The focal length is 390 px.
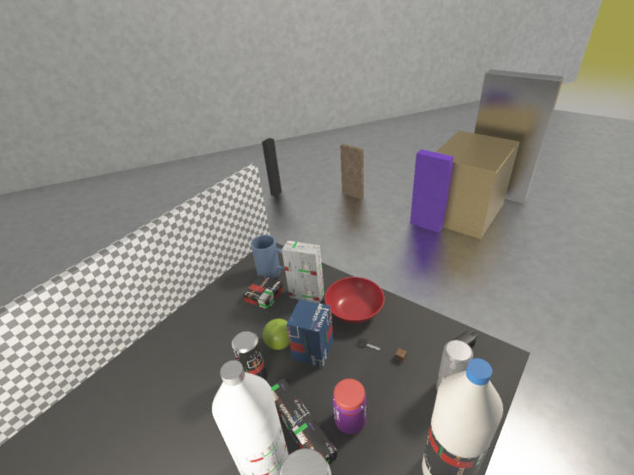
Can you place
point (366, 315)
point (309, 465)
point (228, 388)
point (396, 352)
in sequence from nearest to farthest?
point (228, 388) < point (309, 465) < point (396, 352) < point (366, 315)

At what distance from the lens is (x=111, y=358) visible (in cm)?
92.8

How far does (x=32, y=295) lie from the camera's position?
74.2cm

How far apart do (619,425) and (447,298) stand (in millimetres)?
909

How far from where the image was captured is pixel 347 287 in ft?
3.377

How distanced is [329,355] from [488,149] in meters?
2.157

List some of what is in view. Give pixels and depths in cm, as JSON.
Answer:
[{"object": "can", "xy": [249, 354], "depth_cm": 76.7}, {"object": "box", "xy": [301, 422], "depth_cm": 73.3}, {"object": "jar", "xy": [350, 406], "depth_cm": 68.4}]

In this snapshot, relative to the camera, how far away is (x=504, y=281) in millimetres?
2266

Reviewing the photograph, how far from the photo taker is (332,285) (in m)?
1.008

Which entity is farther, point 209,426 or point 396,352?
point 396,352

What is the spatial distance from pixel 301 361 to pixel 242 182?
0.518 metres

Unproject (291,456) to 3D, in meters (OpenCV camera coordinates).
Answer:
(-0.040, 0.346, 0.604)

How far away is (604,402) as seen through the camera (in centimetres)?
164.8

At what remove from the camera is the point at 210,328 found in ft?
3.227

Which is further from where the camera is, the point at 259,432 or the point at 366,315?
the point at 366,315

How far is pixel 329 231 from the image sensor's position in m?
2.785

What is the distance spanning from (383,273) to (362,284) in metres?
1.407

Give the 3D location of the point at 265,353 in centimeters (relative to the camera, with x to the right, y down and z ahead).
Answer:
(-12.1, 27.5, 91.0)
